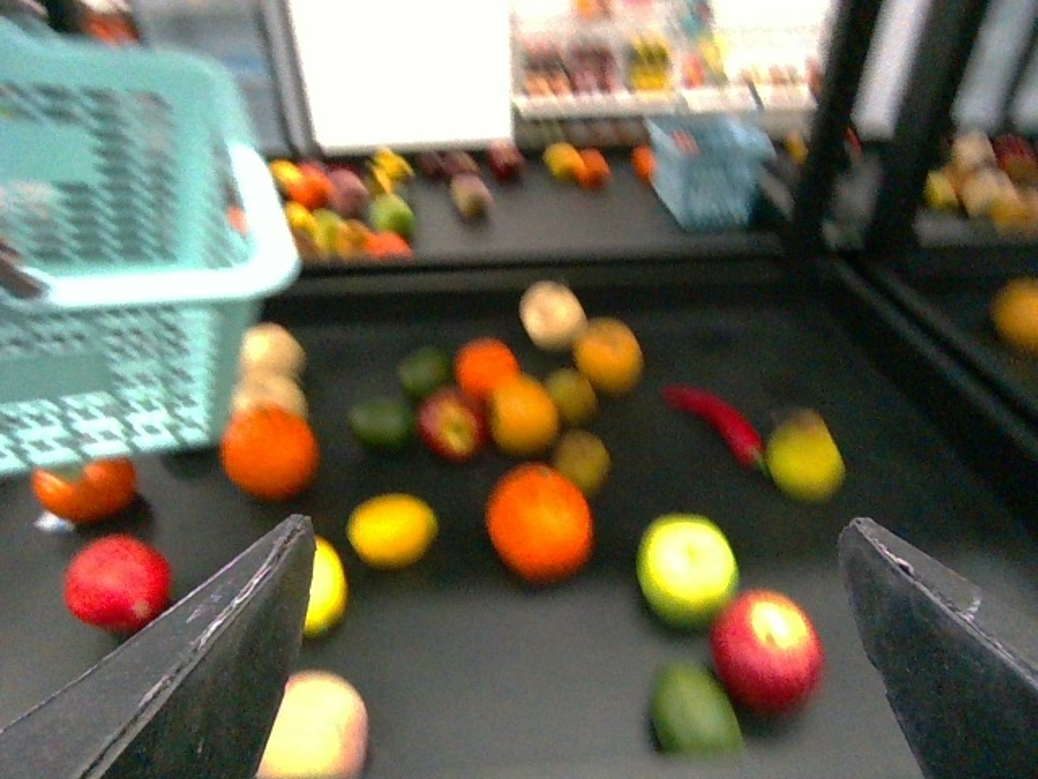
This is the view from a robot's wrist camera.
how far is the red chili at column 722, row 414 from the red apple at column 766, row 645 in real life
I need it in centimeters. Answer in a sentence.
The real-world distance between the red apple at column 766, row 645 and the red chili at column 722, row 414 is approximately 36.1cm.
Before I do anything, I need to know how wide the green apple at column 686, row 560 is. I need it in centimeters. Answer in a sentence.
A grasp on the green apple at column 686, row 560 requires a jaw opening of about 8.5cm.
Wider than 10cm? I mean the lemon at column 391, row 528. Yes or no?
No
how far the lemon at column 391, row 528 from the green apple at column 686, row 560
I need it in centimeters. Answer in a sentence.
From the lemon at column 391, row 528 to the green apple at column 686, row 560 it is 27.3cm.
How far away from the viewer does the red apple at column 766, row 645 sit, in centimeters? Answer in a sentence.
Looking through the camera, the red apple at column 766, row 645 is about 48.7cm away.
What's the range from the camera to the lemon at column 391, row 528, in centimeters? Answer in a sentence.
The image puts the lemon at column 391, row 528 at a depth of 61.6cm.
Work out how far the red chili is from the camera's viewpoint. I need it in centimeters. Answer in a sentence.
The depth of the red chili is 80.1cm.
